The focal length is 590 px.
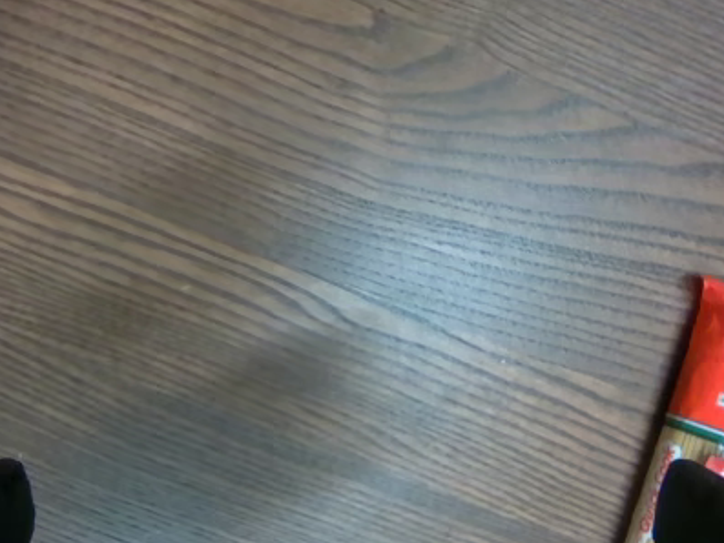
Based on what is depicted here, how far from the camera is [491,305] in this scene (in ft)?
0.895

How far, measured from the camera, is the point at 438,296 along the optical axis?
0.886ft

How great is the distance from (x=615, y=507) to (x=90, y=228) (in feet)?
0.886

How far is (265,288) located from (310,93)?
89 millimetres

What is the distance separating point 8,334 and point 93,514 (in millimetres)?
87

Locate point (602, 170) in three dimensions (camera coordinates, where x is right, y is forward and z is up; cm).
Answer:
(11.1, 28.1, 4.7)

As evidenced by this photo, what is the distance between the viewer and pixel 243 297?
0.852 ft

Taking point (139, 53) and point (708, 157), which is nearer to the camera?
point (139, 53)

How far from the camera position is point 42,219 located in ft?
0.820

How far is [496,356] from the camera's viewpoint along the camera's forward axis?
273mm

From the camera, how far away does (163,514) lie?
0.253 meters

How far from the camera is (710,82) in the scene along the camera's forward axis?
289 mm

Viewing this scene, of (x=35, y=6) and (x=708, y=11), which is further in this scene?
(x=708, y=11)

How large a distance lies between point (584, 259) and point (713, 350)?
66 millimetres

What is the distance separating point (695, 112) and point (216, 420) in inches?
10.41

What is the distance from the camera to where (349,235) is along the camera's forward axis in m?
0.266

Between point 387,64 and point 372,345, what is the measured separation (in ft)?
0.416

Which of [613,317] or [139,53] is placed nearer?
[139,53]

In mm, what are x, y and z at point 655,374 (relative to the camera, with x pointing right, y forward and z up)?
(137, 282, -48)

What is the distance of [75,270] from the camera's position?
251 millimetres

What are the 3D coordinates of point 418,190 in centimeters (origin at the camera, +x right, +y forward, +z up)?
(2.5, 27.0, 3.7)
